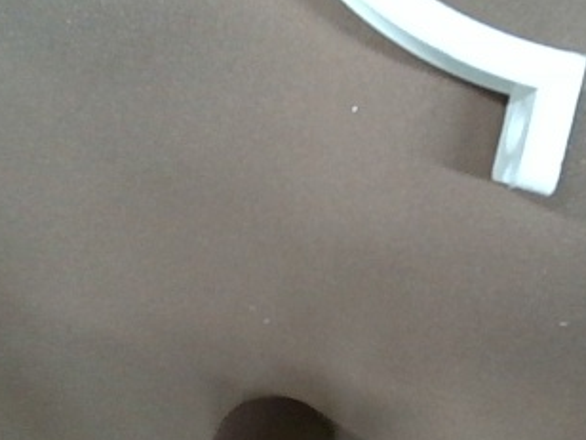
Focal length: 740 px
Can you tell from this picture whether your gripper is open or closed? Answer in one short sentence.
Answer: No, the gripper's jaws can't be made out clearly enough to tell.
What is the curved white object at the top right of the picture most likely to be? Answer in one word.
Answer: Handle
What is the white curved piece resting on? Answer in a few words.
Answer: A plain brown surface
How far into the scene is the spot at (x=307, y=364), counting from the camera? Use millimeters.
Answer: 169 mm.
